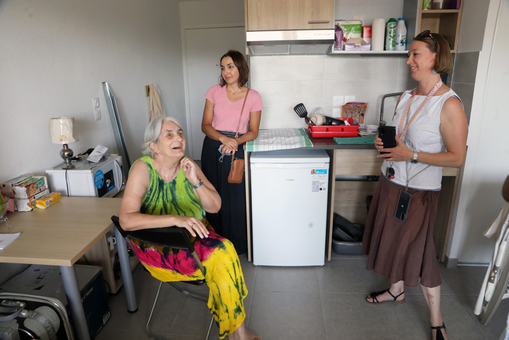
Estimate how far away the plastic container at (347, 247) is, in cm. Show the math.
Opposite edges: (331, 245), (361, 249)
True size ≈ 22.8 cm
Apparent size = √((361 - 331)² + (249 - 245)²) = 30 px
Focal length ≈ 330 px
Distance = focal length × true size / apparent size = 330 × 22.8 / 30 = 250.8 cm
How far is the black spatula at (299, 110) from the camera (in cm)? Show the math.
Opposite edges: (297, 104), (305, 117)
True size ≈ 12.2 cm
Apparent size = √((305 - 297)² + (117 - 104)²) = 15 px
Distance = focal length × true size / apparent size = 330 × 12.2 / 15 = 268.4 cm
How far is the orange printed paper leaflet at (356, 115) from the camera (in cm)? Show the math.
Opposite edges: (341, 114), (365, 114)
True size ≈ 20.0 cm
Apparent size = 365 - 341 = 24 px
Distance = focal length × true size / apparent size = 330 × 20.0 / 24 = 275.0 cm
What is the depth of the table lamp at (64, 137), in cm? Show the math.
Opposite edges: (59, 117), (70, 169)
True size ≈ 29.4 cm
Apparent size = √((70 - 59)² + (169 - 117)²) = 53 px
Distance = focal length × true size / apparent size = 330 × 29.4 / 53 = 183.1 cm
